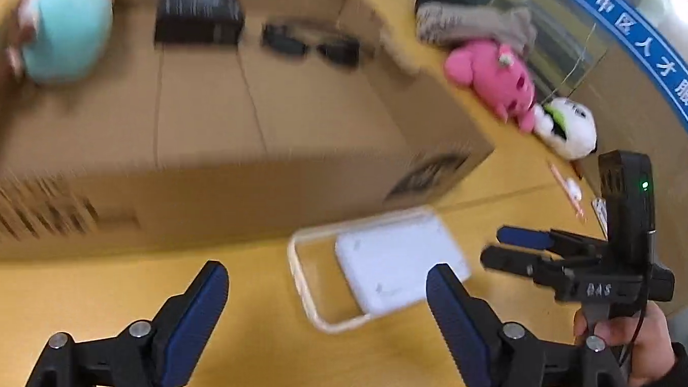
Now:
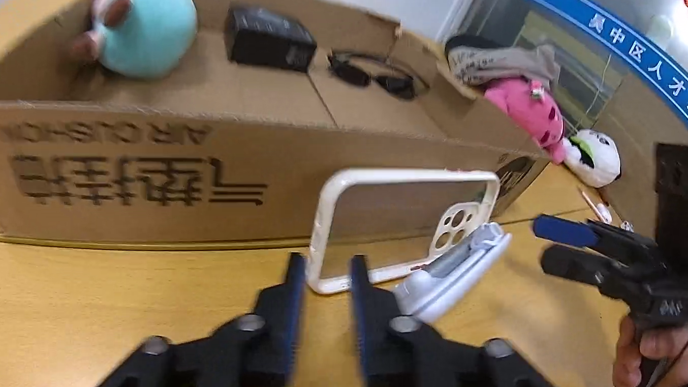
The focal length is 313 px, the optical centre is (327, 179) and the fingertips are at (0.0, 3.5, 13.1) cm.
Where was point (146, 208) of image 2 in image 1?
[55, 239]
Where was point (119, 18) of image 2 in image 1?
[30, 40]
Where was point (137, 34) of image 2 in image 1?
[51, 48]
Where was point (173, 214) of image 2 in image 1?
[78, 240]
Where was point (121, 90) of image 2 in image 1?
[48, 98]
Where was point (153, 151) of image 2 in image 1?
[38, 203]
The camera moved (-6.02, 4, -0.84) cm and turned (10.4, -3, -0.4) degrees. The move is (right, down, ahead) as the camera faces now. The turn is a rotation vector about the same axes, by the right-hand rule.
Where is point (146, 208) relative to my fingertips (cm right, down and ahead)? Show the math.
In image 1: (55, 239)
Lens distortion: too large to triangulate
Depth by eye ~ 13.0 cm
Right of the camera ~ -8.5 cm
Down from the camera ~ 1.4 cm
Offset = (right, down, depth) - fingertips = (-8.5, 1.4, 13.0) - (0.0, 3.5, 13.1) = (-8.5, -2.1, -0.1) cm
If I closed now, would that point be between the fingertips? no
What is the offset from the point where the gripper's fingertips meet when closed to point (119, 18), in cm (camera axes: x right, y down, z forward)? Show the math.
In image 1: (30, 40)
Lens distortion: too large to triangulate
Depth by eye ~ 15.8 cm
Right of the camera ~ -14.3 cm
Down from the camera ~ -11.0 cm
Offset = (right, down, depth) - fingertips = (-14.3, -11.0, 15.8) - (0.0, 3.5, 13.1) = (-14.3, -14.5, 2.7) cm
If I closed now, would that point be between the fingertips? no
